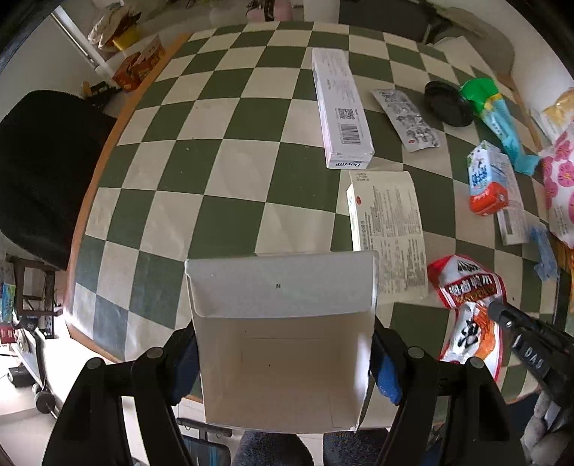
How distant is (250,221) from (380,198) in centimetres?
13.4

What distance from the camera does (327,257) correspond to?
0.248 feet

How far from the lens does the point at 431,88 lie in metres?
0.250

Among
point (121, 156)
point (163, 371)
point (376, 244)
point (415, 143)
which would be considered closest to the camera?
point (163, 371)

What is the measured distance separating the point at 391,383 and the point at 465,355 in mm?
188

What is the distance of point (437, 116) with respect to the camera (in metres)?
0.248

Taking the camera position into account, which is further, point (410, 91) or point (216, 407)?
point (410, 91)

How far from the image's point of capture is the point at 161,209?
239 mm

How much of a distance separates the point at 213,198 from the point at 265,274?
7.18 inches

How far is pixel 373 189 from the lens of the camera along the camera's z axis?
0.219 m

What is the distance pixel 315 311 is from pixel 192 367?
5.6 cm

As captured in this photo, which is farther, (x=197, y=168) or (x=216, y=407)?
(x=197, y=168)

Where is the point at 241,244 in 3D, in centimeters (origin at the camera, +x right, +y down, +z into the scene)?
(-4.5, 1.2, 22.2)

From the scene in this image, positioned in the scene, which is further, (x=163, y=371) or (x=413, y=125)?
(x=413, y=125)

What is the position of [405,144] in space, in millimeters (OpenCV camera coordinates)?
(143, -109, 236)

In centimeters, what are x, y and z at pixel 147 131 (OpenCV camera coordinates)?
(-21.0, -15.8, 27.6)

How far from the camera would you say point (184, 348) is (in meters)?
0.075

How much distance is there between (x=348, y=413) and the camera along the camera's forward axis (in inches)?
3.07

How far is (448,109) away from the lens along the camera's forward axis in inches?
9.69

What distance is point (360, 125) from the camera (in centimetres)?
21.3

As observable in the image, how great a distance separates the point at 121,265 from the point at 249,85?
29.8 centimetres

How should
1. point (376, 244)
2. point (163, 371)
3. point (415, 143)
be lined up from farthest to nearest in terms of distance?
point (415, 143)
point (376, 244)
point (163, 371)

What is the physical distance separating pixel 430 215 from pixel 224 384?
0.804 feet
